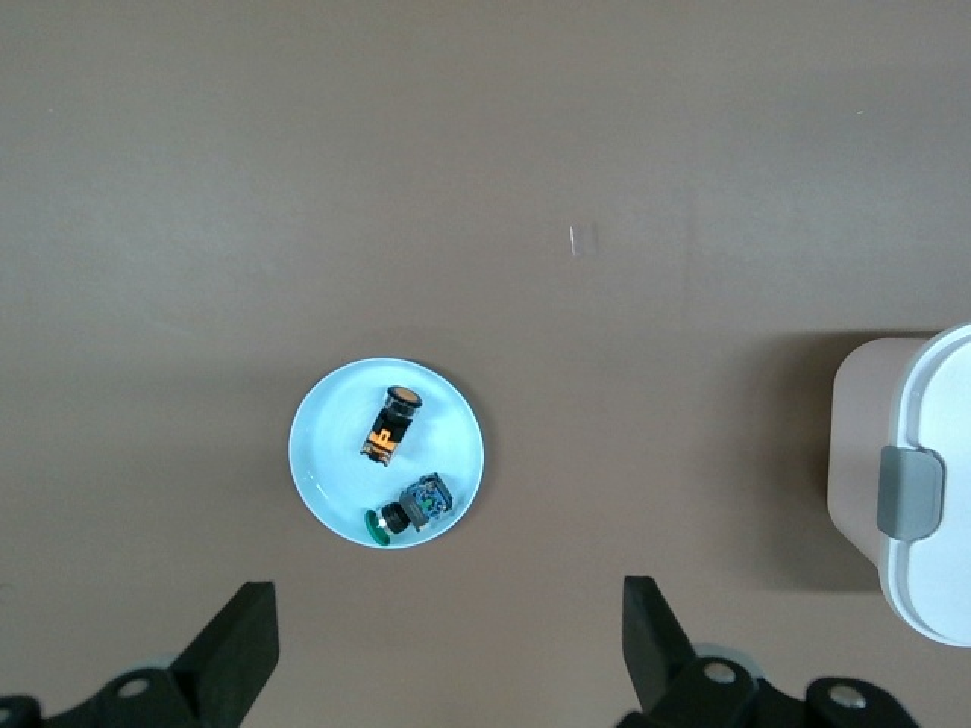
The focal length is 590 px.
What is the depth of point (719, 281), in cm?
53.5
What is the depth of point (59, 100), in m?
0.540
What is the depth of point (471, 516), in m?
0.578
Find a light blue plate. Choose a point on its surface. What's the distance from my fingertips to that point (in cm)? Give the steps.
Where the fingertips would meet: at (453, 593), depth ≈ 16.4 cm
Light blue plate: at (339, 484), depth ≈ 57.7 cm
Forward = object depth - fingertip depth = 57.7 - 16.4 = 41.3 cm
Right of the fingertips ≈ -13.8 cm
Down from the fingertips ≈ 4.9 cm
Straight-line distance = sqrt(forward^2 + right^2 + down^2) = sqrt(41.3^2 + (-13.8)^2 + 4.9^2) = 43.8 cm
